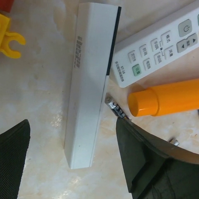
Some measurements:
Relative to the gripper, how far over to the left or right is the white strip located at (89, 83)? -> 0.01 m to the right.
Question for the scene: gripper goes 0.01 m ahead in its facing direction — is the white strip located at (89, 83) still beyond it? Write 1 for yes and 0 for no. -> 1
